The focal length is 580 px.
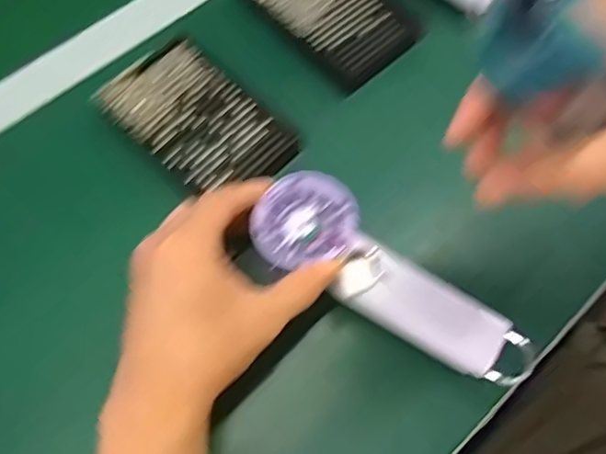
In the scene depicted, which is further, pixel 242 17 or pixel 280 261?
pixel 242 17

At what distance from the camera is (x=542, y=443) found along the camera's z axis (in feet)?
1.63

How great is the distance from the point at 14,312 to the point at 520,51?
0.45 m

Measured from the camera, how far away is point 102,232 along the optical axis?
56.1 cm

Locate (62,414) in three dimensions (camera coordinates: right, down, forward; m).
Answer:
(-0.197, 0.153, 0.475)

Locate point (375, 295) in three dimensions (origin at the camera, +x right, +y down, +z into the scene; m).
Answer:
(0.047, 0.044, 0.374)

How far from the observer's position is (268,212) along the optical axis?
0.38 metres

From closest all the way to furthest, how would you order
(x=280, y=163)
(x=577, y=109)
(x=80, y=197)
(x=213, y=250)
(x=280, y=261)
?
(x=577, y=109) < (x=213, y=250) < (x=280, y=261) < (x=280, y=163) < (x=80, y=197)

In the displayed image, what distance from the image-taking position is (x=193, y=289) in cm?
31.0

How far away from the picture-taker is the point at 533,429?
0.50 meters

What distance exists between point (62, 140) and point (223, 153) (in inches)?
7.87

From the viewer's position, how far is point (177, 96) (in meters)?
0.45

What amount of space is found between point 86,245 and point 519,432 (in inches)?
16.76

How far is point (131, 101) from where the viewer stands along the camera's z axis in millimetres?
445

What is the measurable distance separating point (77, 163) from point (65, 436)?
24.7cm

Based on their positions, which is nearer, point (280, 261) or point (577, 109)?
point (577, 109)

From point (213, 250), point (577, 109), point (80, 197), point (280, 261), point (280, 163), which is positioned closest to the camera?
point (577, 109)

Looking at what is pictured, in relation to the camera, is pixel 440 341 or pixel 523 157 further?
pixel 440 341

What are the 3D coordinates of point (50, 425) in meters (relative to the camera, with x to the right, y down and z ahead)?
(-0.201, 0.158, 0.461)

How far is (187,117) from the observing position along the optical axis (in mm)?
448

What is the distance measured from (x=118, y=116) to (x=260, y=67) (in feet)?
0.46

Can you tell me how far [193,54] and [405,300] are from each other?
0.840 ft

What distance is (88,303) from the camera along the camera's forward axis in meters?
0.53
